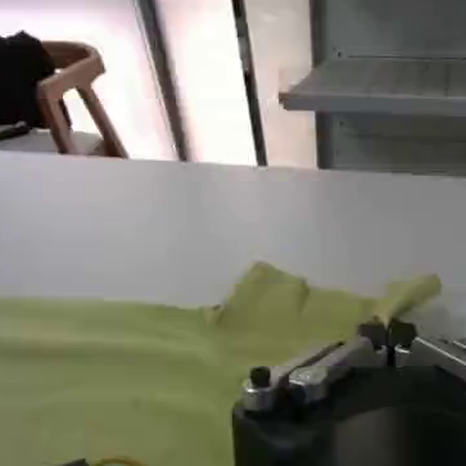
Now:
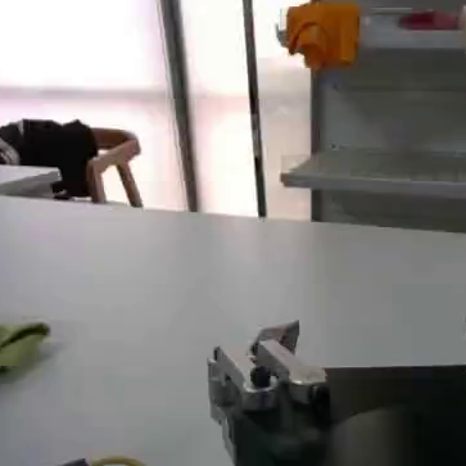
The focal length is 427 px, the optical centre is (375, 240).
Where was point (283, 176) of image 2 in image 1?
[281, 96]
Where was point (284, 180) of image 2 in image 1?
[283, 101]
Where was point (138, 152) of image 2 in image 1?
[102, 70]
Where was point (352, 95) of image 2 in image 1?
out of view
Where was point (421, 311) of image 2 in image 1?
out of view
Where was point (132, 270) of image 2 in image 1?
[49, 285]
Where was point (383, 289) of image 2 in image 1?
out of view
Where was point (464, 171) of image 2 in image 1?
out of view
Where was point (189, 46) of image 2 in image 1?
out of view
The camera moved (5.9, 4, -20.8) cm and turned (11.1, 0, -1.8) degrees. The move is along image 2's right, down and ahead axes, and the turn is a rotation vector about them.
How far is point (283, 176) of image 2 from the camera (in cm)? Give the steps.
Same point in image 1: (281, 96)
Lens distortion: small
Without the rotation = (281, 96) rotated by (-11.1, 0, 1.8) degrees = (288, 181)
Shift in x = 288 − 283 = 5 px, too small to triangulate
Depth by eye ≈ 119.3 cm
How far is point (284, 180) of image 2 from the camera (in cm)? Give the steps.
Same point in image 1: (283, 101)
Lens distortion: small
Without the rotation = (283, 101) rotated by (-11.1, 0, 1.8) degrees = (290, 185)
Shift in x = 290 − 284 = 6 px, too small to triangulate
Depth by eye ≈ 119.5 cm
